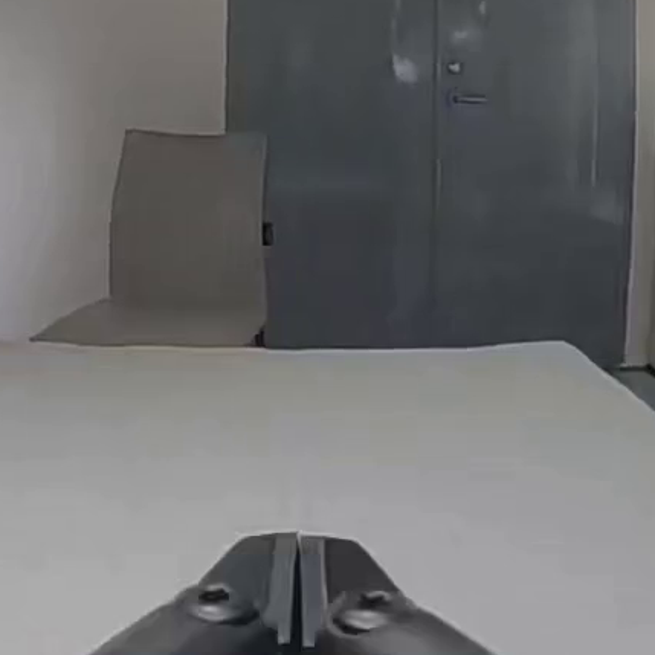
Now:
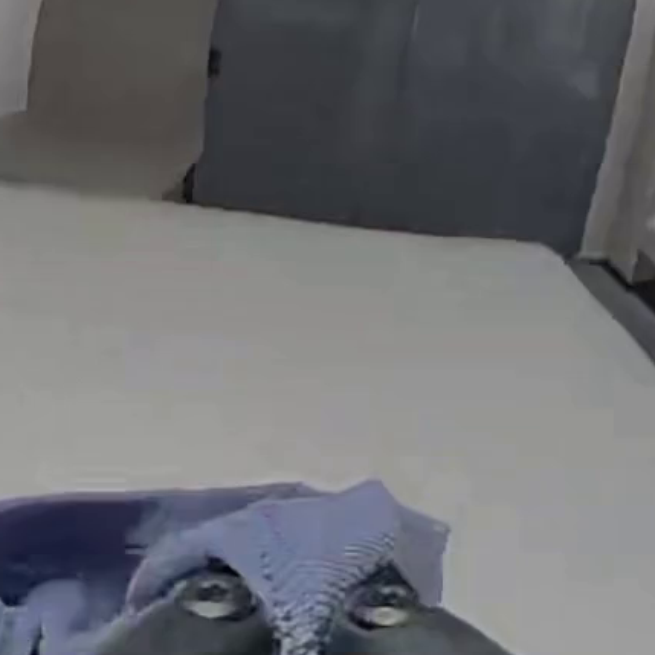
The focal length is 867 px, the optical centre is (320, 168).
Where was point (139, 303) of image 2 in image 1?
[243, 409]
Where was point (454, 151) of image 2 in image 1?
[492, 286]
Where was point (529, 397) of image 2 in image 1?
[546, 435]
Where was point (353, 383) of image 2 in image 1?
[411, 441]
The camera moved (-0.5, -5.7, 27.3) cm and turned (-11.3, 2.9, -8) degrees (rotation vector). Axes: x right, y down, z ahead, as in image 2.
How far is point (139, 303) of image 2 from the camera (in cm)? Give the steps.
Match in image 1: (243, 409)
Lens distortion: too large to triangulate
Estimated depth ≈ 80.0 cm
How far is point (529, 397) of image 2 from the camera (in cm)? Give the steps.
Match in image 1: (546, 435)
Lens distortion: too large to triangulate
Estimated depth ≈ 74.0 cm
